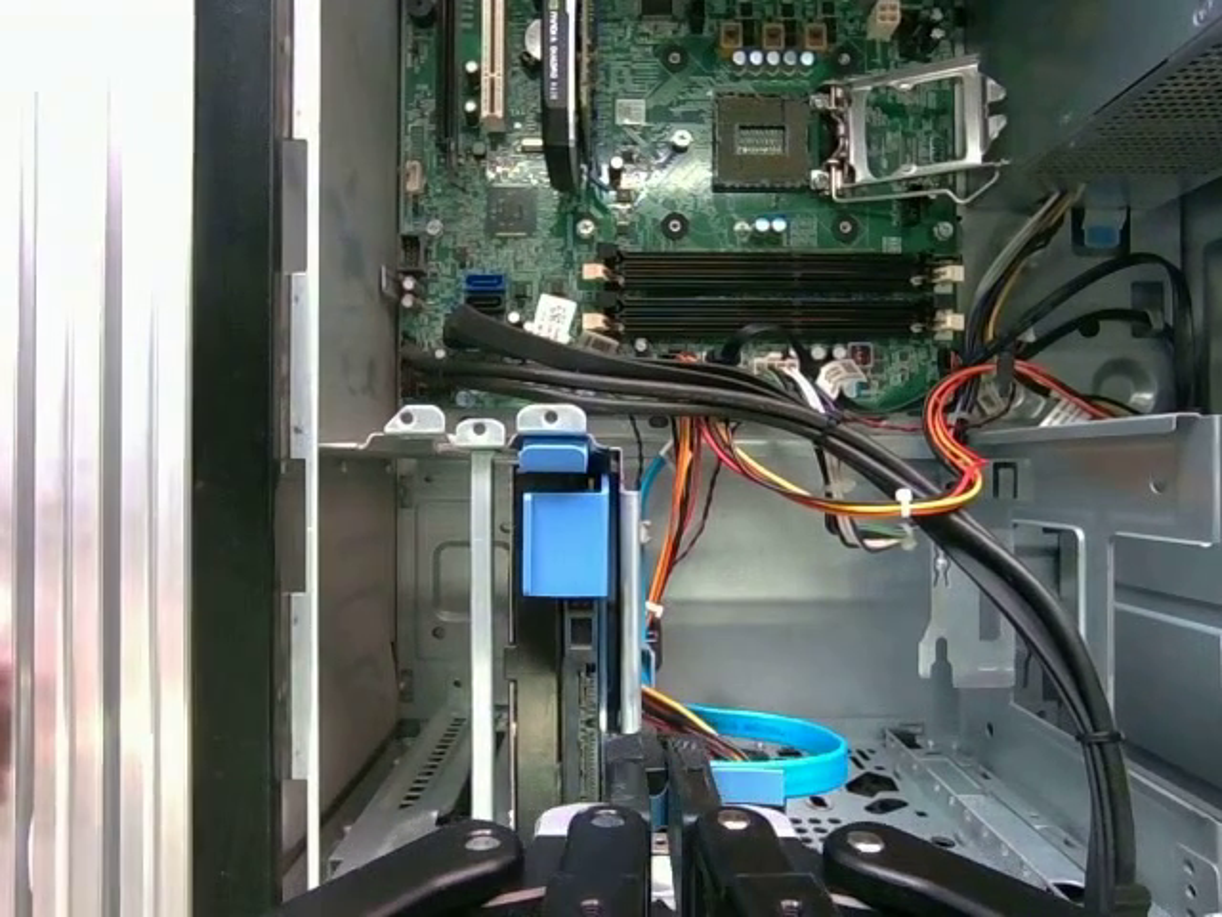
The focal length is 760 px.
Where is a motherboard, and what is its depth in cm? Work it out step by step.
Pixel: (613, 186)
Edge pixels: (401, 196), (955, 204)
Size in pixels = sqrt((955 - 401)**2 + (204 - 196)**2) = 554 px
Actual size ~ 24.5 cm
Distance from the camera = focal length * actual size / size in pixels = 760 * 24.5 / 554 = 33.6 cm
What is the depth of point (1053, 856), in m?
0.242
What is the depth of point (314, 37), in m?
0.181
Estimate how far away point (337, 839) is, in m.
0.218
